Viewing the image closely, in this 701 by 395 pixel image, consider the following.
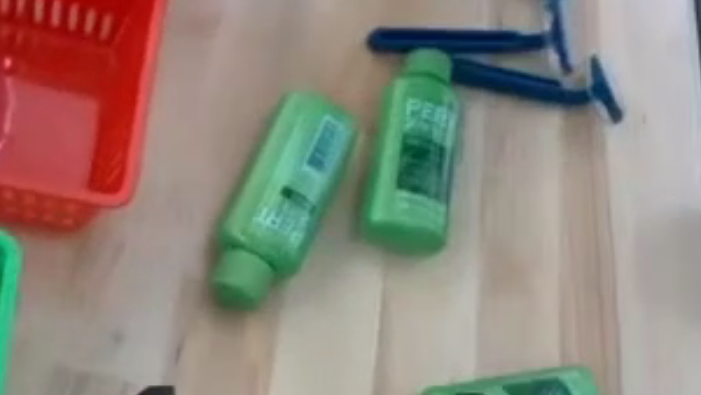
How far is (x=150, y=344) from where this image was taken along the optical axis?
0.280 metres

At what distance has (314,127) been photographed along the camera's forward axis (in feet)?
1.058

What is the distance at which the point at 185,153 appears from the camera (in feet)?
1.058

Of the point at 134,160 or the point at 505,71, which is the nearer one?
the point at 134,160

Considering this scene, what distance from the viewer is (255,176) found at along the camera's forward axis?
1.004 ft

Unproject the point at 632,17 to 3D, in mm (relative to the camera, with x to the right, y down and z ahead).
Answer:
(159, -102, 476)

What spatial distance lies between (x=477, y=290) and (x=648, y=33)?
21.4 cm

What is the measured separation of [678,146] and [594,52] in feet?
0.225

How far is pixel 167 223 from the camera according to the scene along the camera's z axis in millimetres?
305

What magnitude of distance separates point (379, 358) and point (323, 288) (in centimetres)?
3.8

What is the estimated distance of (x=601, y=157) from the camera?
41.8 centimetres

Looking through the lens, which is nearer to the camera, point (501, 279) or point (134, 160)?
point (134, 160)

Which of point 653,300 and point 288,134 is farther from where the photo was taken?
point 653,300

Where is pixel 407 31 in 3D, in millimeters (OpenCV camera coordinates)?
(26, -80, 391)

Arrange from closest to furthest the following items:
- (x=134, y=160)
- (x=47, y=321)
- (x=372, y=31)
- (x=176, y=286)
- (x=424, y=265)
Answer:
(x=134, y=160) < (x=47, y=321) < (x=176, y=286) < (x=424, y=265) < (x=372, y=31)

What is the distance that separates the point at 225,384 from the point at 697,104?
326 millimetres

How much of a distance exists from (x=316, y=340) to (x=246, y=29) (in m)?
0.152

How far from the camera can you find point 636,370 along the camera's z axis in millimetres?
369

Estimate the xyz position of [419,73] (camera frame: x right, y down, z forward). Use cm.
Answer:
(3.0, -5.6, 36.4)

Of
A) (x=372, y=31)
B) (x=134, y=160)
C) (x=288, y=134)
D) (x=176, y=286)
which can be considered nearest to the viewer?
(x=134, y=160)

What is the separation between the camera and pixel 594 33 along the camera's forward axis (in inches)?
17.99

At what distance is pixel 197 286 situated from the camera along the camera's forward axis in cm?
29.9

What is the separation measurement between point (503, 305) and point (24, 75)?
232 millimetres
